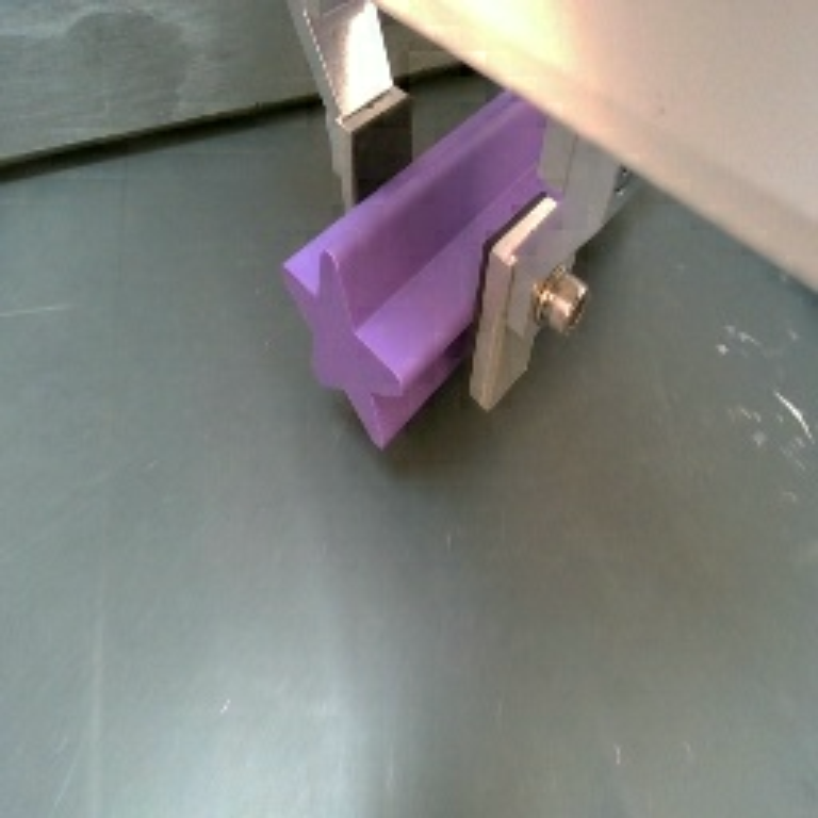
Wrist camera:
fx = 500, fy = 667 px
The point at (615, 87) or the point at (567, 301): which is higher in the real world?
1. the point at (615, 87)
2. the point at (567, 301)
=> 1
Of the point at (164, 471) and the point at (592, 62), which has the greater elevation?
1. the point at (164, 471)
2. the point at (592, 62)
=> 2
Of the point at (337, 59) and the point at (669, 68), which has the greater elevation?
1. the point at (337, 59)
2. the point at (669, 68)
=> 2
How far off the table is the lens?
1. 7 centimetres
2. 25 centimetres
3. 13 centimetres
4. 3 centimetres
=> 3
